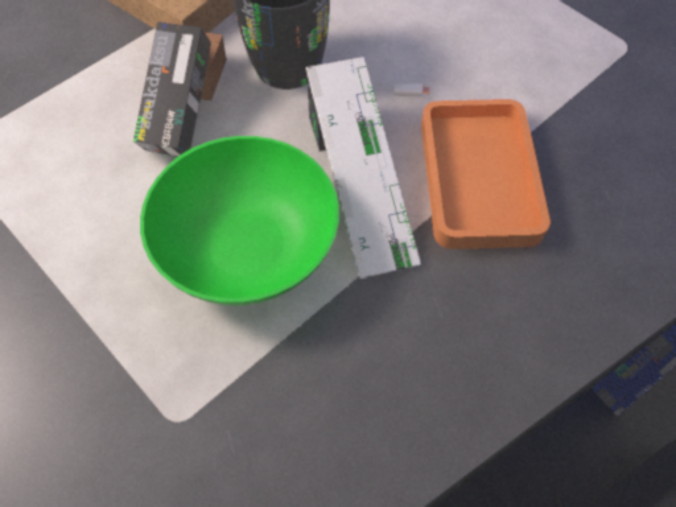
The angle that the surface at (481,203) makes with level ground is 0 degrees.
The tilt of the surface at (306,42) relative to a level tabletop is 86 degrees.
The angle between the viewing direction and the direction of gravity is 30 degrees.
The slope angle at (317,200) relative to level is 58 degrees.
